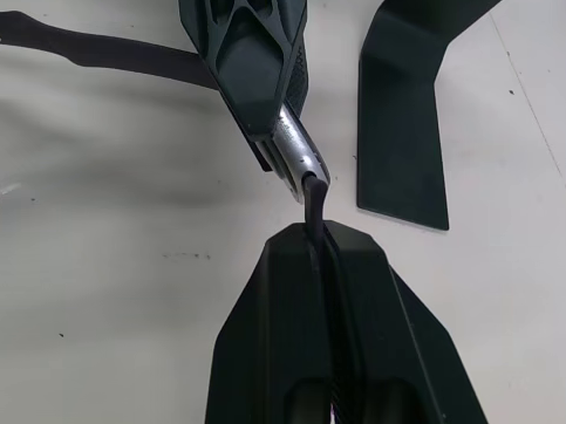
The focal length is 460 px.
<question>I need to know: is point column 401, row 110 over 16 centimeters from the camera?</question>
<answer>Yes.</answer>
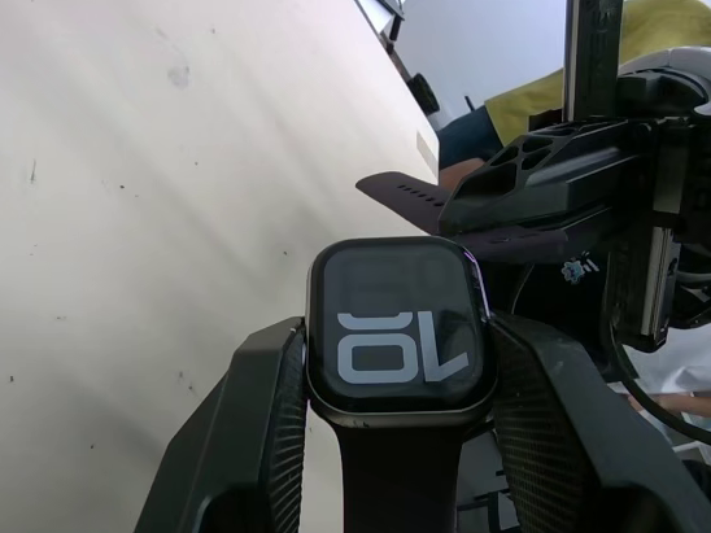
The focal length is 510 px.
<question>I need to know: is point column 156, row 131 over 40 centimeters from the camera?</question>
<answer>No.</answer>
